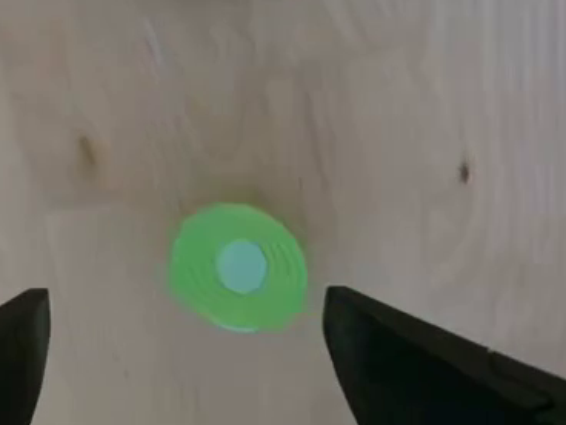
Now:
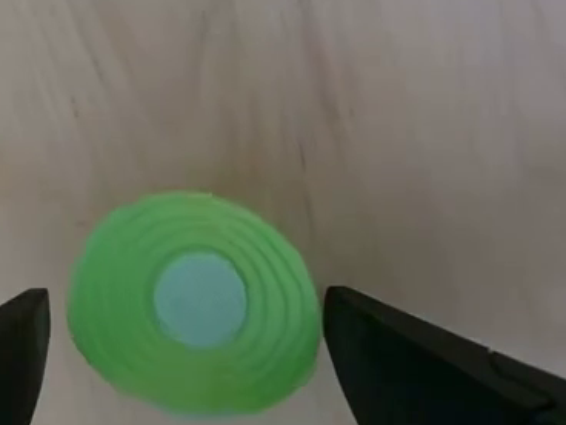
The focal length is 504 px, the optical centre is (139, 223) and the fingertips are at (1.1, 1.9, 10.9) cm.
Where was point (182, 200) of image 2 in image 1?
[233, 210]
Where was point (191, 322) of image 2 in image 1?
[236, 278]
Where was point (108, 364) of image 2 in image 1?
[189, 300]
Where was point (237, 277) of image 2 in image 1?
[262, 255]
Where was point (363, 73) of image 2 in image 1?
[338, 137]
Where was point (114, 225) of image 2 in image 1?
[195, 221]
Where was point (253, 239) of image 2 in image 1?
[272, 234]
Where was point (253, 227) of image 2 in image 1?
[273, 225]
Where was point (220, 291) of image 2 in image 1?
[252, 262]
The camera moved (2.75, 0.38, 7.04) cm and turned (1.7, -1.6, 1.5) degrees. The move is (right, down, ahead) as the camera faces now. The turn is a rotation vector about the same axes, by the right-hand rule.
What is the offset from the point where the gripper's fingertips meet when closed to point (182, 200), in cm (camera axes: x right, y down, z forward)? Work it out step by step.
In image 1: (233, 210)
Lens distortion: small
Corrected for the turn = (233, 210) rotated by (-1.7, 1.6, -1.5) degrees = (247, 222)
Shift in x = 247 − 182 = 65 px
Pixels from centre = 247 − 139 = 108 px
Depth = (focal length × move right − pixels from centre × move ahead) ÷ shift = (504 × 2.75 − 108 × 7.04) ÷ 65 = (1386 − 760.32) ÷ 65 = 625.68 ÷ 65 = 9.6 cm
Right of the camera = (x − centre x) × depth ÷ focal length = (182 − 139) × 9.6 ÷ 504 = 0.8 cm
Down from the camera = (y − centre y) × depth ÷ focal length = (200 − 223) × 9.6 ÷ 504 = -0.4 cm
From the fingertips = (right, down, depth) − fingertips = (0.8, -0.4, 9.6) − (1.1, 1.9, 10.9) = (-0.3, -2.3, -1.3) cm
Would closing now pinch that exact spot? no
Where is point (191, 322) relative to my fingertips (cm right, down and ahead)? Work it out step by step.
In image 1: (236, 278)
Lens distortion: small
Corrected for the turn = (236, 278) rotated by (-1.7, 1.6, -1.5) degrees = (253, 291)
Shift in x = 253 − 191 = 62 px
Pixels from centre = 253 − 139 = 114 px
Depth = (focal length × move right − pixels from centre × move ahead) ÷ shift = (504 × 2.75 − 114 × 7.04) ÷ 62 = (1386 − 802.56) ÷ 62 = 583.44 ÷ 62 = 9.4 cm
Right of the camera = (x − centre x) × depth ÷ focal length = (191 − 139) × 9.4 ÷ 504 = 1.0 cm
Down from the camera = (y − centre y) × depth ÷ focal length = (322 − 223) × 9.4 ÷ 504 = 1.8 cm
From the fingertips = (right, down, depth) − fingertips = (1.0, 1.8, 9.4) − (1.1, 1.9, 10.9) = (-0.1, -0.1, -1.5) cm
Would closing now pinch that exact spot? yes
